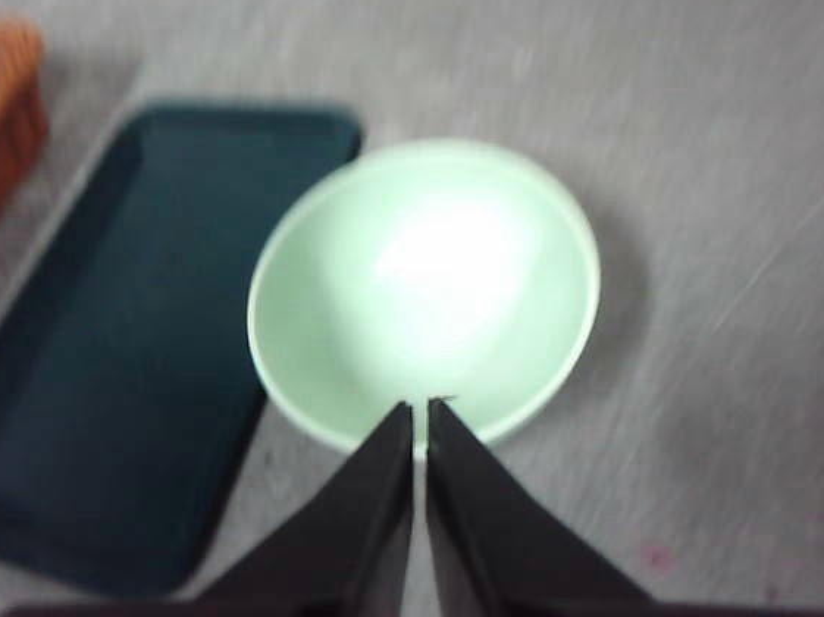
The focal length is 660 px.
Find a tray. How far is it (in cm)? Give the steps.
Position in the image: (113, 354)
Edges: (41, 573), (216, 105)
Size in pixels = √((216 - 41)² + (573 - 105)²) = 500 px
Physical size ≈ 26.1 cm
Distance from the camera = focal length × physical size / size in pixels = 660 × 26.1 / 500 = 34.5 cm
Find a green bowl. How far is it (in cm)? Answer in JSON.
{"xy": [423, 291], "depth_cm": 31.5}
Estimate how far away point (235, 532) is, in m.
0.272
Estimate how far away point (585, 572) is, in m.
0.071
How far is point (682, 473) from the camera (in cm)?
24.7
